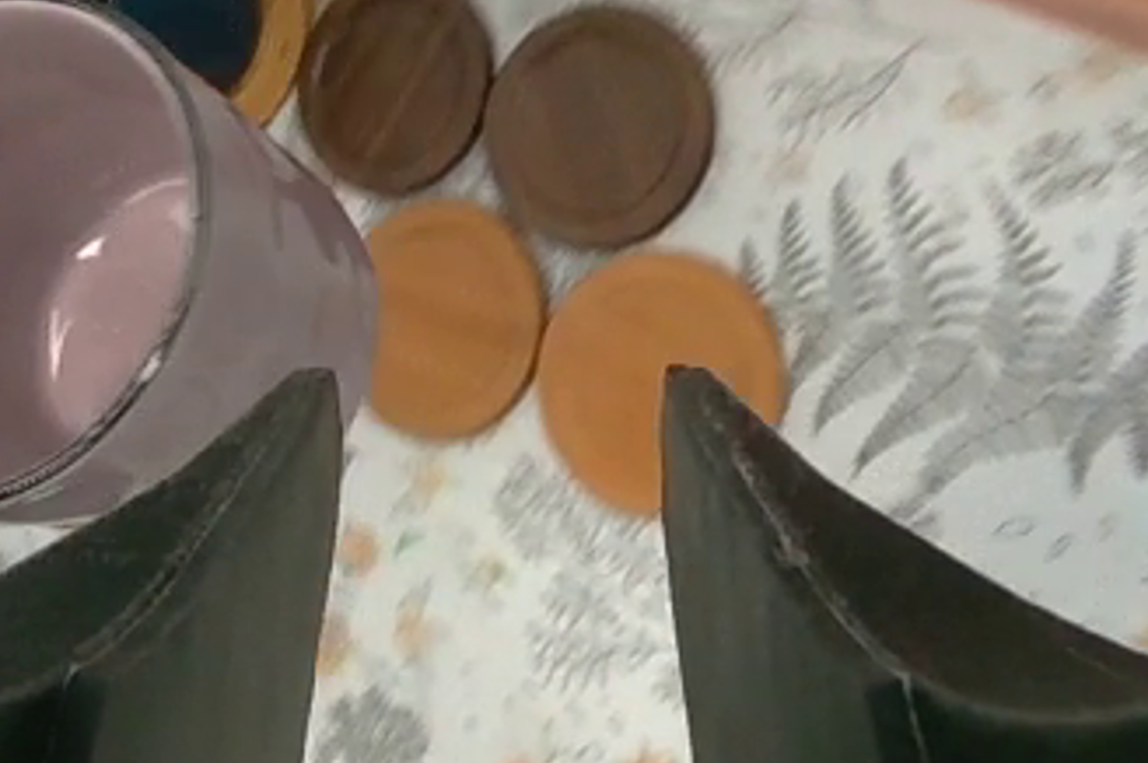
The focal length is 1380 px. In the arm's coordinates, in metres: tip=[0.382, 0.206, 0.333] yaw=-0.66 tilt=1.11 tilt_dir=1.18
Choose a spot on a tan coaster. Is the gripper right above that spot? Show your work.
Tan coaster: pixel (656, 313)
Going straight down, the gripper lands at: (997, 428)
Offset right in the picture ≈ -0.110 m
Offset up in the picture ≈ 0.039 m
Picture right, in the arm's axes = (cos(yaw), sin(yaw)) = (cos(-0.66), sin(-0.66)) = (0.790, -0.613)
Picture up, in the arm's axes = (-sin(yaw), cos(yaw)) = (0.613, 0.790)
Move = offset right × picture right + offset up × picture up = -0.110 × (0.790, -0.613) + 0.039 × (0.613, 0.790) = (-0.063, 0.098) m
Goal = tip + move = (0.382, 0.206) + (-0.063, 0.098) = (0.319, 0.304) m
Distance to move = √((-0.063)² + 0.098²) = 0.117 m
Lined up (within 0.02 m)? 0.117 ≥ 0.02, so no
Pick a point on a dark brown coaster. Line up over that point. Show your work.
Dark brown coaster: pixel (600, 110)
Going straight down, the gripper lands at: (997, 428)
Offset right in the picture ≈ -0.129 m
Offset up in the picture ≈ 0.112 m
Picture right, in the arm's axes = (cos(yaw), sin(yaw)) = (cos(-0.66), sin(-0.66)) = (0.790, -0.613)
Picture up, in the arm's axes = (-sin(yaw), cos(yaw)) = (0.613, 0.790)
Move = offset right × picture right + offset up × picture up = -0.129 × (0.790, -0.613) + 0.112 × (0.613, 0.790) = (-0.033, 0.168) m
Goal = tip + move = (0.382, 0.206) + (-0.033, 0.168) = (0.349, 0.374) m
Distance to move = √((-0.033)² + 0.168²) = 0.171 m
Lined up already (within 0.02 m)? 0.171 ≥ 0.02, so no
